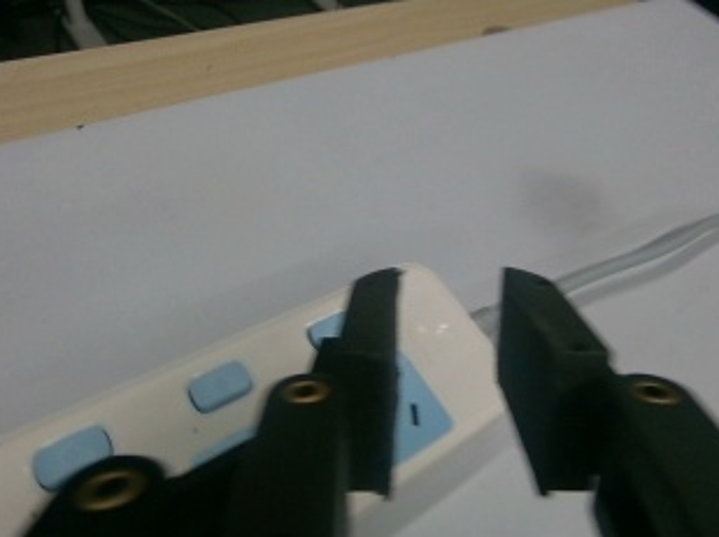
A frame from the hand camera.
> Planning a pinch grasp on the blue switch at (224, 384): how wide is it?
12 mm.
> depth of the white power strip at (178, 414)
150 mm.
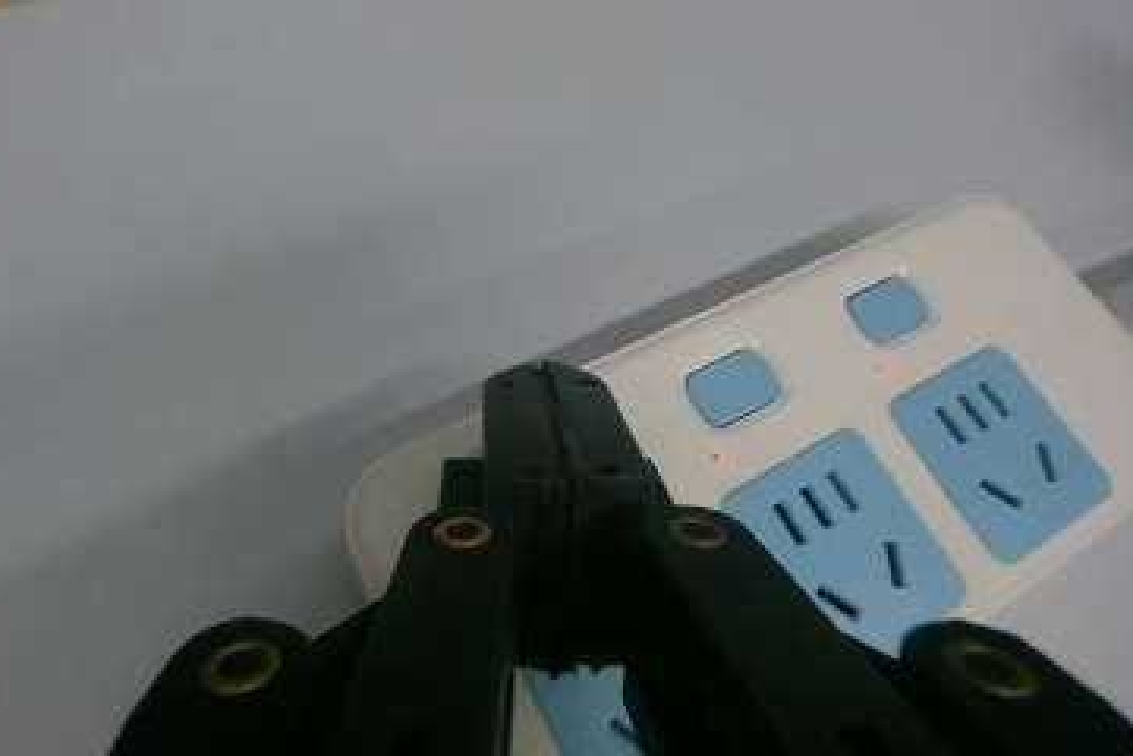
> depth of the power strip at (889, 404)
128 mm.
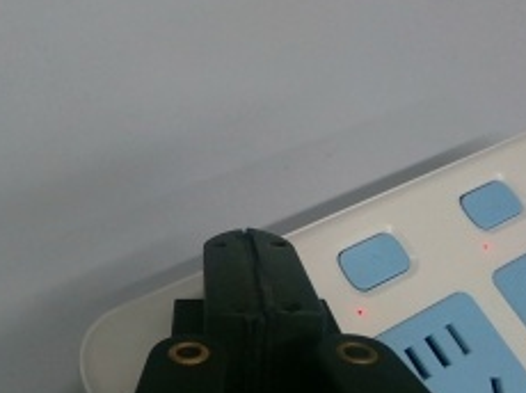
> depth of the power strip at (504, 268)
125 mm.
